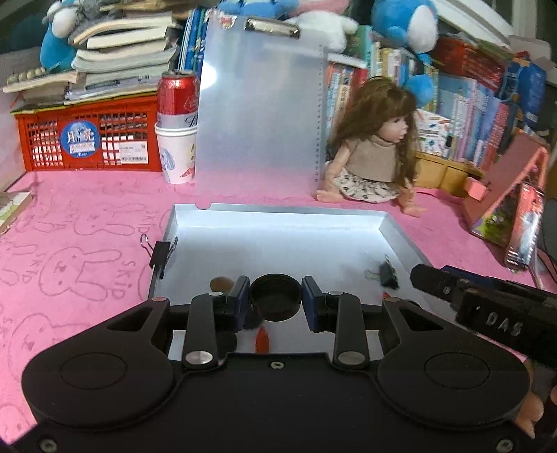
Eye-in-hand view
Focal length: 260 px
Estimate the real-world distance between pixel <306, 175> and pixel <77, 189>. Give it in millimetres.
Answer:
408 mm
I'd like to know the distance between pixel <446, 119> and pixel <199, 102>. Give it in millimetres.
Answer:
536 mm
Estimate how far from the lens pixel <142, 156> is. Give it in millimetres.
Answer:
428 mm
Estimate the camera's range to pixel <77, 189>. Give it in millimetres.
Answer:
352 mm
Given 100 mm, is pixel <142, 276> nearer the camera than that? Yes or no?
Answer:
no
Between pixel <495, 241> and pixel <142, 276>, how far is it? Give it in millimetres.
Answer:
626 mm
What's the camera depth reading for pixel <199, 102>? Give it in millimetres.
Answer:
368 mm
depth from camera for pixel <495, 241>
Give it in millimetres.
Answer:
403 mm
